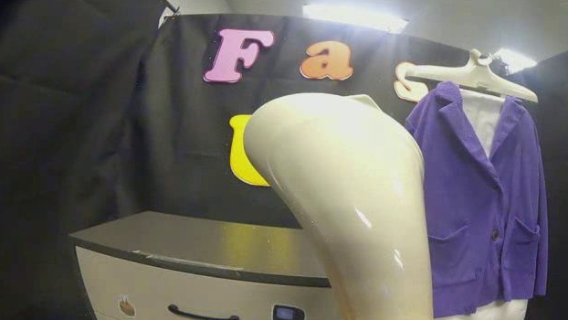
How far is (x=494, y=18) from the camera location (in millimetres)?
2141

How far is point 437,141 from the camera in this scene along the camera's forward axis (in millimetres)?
592

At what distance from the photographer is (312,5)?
2.752 meters

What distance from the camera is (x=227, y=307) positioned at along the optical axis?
1.292ft

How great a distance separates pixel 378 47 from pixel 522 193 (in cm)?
108.4

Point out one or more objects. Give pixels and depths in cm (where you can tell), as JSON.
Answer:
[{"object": "cream-white garment steamer", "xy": [356, 220]}, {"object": "grey cabinet", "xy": [201, 284], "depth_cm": 40.0}, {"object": "white hanger", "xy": [473, 77]}, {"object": "purple jacket", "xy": [486, 211], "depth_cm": 53.5}]

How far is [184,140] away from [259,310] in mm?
918

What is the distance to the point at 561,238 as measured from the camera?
70.5 cm

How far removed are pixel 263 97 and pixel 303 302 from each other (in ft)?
3.290

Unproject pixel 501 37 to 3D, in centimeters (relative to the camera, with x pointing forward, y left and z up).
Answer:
(243.8, -220.9, 170.1)

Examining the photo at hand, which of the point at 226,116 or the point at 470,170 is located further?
the point at 226,116

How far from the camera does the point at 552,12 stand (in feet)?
5.230

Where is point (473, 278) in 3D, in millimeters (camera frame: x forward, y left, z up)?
(508, -399, -299)

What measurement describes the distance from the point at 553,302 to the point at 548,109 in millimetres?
960

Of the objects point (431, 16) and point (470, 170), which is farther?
point (431, 16)

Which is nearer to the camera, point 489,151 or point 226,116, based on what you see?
point 489,151

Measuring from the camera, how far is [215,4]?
235.4cm

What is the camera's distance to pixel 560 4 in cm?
143.1
